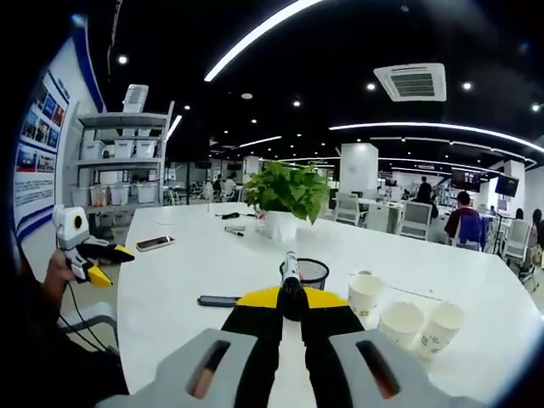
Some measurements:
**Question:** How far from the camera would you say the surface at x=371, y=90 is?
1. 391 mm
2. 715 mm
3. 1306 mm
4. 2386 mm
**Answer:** 4

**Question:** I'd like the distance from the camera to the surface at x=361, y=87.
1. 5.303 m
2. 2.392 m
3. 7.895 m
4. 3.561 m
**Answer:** 2

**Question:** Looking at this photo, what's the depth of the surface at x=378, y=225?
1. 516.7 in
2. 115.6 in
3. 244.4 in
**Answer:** 2

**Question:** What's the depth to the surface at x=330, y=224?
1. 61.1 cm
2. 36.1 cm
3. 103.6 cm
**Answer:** 3

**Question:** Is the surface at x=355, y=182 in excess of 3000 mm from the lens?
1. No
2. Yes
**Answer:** 2

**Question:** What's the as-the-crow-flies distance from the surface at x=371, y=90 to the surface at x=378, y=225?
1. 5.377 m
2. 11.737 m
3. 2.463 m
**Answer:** 3

